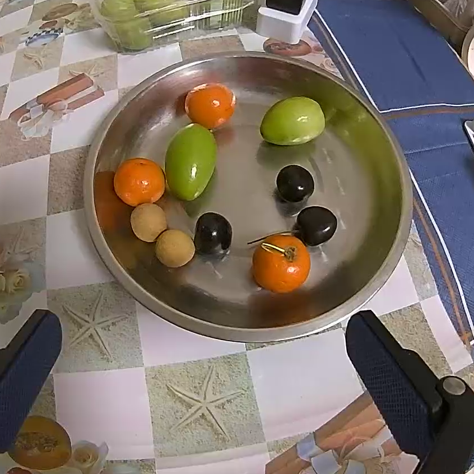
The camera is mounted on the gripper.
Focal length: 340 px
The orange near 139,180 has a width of 3.5 cm.
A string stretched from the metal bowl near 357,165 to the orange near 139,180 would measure 16.9 cm.
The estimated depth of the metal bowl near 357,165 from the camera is 25.3 cm.
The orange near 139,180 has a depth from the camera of 22.9 cm.
